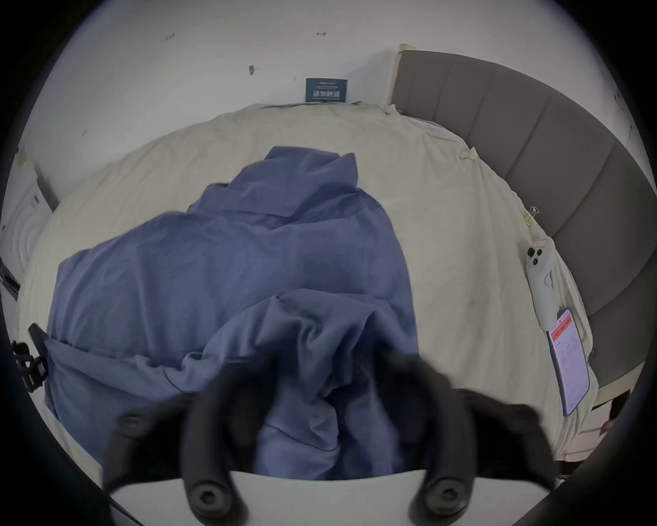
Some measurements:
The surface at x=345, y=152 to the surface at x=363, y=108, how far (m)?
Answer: roughly 0.446 meters
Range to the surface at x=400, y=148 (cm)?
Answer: roughly 31.3 centimeters
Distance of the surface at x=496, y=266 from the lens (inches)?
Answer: roughly 7.0 inches
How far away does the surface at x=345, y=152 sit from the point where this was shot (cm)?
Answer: roughly 29.2 centimeters
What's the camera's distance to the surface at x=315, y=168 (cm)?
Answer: roughly 20.4 centimeters
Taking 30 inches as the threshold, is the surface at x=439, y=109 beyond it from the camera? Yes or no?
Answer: no
